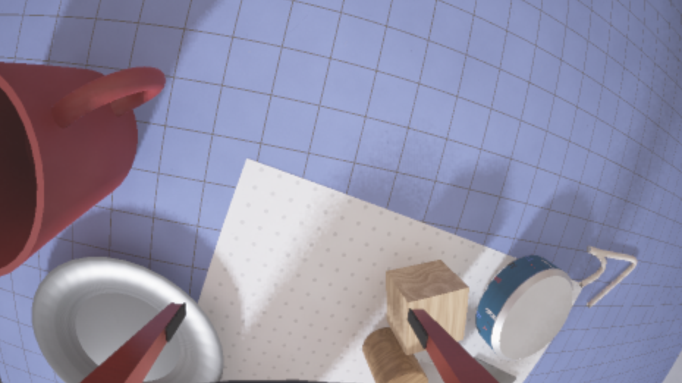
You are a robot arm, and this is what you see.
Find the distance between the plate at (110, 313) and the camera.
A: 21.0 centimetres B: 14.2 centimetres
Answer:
A
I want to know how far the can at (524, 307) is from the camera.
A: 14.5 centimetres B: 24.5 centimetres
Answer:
B
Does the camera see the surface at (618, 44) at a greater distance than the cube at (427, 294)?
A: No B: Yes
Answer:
B
